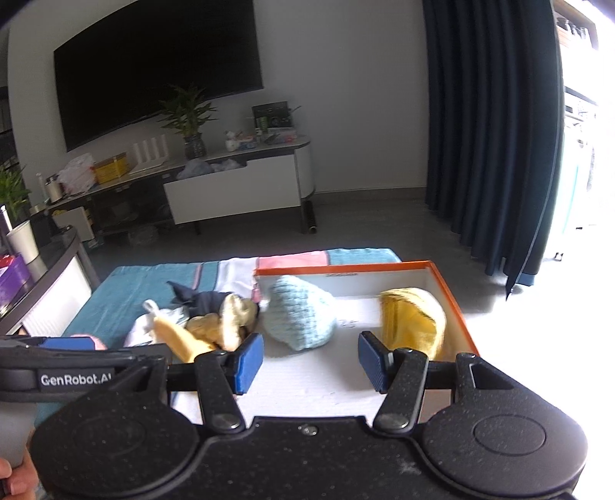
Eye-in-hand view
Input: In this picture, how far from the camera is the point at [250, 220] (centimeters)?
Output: 157.2 cm
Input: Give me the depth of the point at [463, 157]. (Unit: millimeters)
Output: 1029 mm
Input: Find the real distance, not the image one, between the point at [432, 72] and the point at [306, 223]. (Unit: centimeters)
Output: 103.7 cm
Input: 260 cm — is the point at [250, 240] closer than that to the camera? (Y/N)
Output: Y
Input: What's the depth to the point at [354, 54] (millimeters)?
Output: 1168 mm
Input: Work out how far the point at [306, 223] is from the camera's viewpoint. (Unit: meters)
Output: 1.412 m
